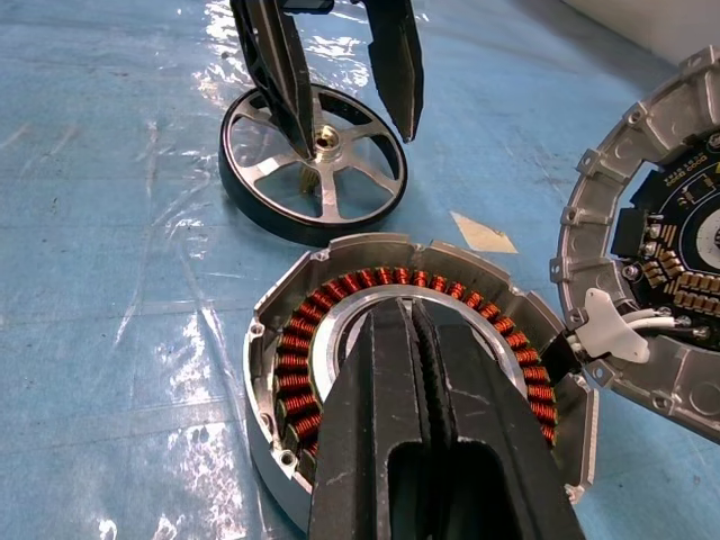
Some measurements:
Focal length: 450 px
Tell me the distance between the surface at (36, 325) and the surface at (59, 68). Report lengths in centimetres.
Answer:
18.8 cm.
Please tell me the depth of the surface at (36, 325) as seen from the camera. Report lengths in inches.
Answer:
5.6 in.
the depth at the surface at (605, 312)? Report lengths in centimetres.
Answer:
12.0 cm.
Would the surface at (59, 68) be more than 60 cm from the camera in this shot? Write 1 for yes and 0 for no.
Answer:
0
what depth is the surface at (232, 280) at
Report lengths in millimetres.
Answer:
171 mm.
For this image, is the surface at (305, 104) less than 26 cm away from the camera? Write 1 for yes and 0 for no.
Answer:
1
